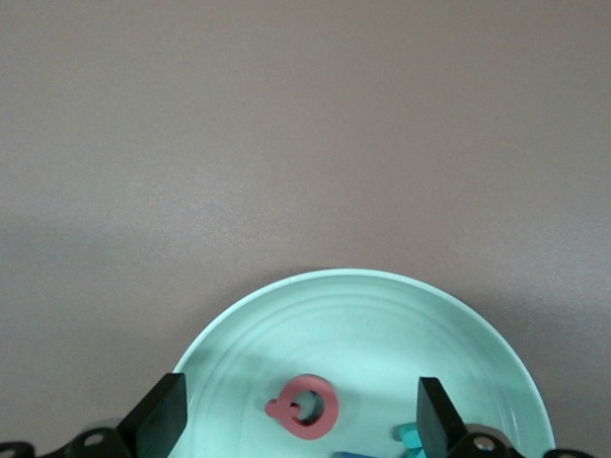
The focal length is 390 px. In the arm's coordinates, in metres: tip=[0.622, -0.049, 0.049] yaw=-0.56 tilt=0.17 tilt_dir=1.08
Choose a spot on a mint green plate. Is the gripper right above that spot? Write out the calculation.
Mint green plate: pixel (372, 331)
Where the gripper would land: (310, 368)
Offset right in the picture ≈ 0.034 m
Offset up in the picture ≈ 0.020 m
Picture right, in the arm's axes = (cos(yaw), sin(yaw)) = (cos(-0.56), sin(-0.56)) = (0.847, -0.531)
Picture up, in the arm's axes = (-sin(yaw), cos(yaw)) = (0.531, 0.847)
Move = offset right × picture right + offset up × picture up = 0.034 × (0.847, -0.531) + 0.020 × (0.531, 0.847) = (0.039, -0.001) m
Target = tip + move = (0.622, -0.049) + (0.039, -0.001) = (0.661, -0.050) m
Distance to move = √(0.039² + (-0.001)²) = 0.039 m
Lined up (within 0.02 m)? 0.039 ≥ 0.02, so no
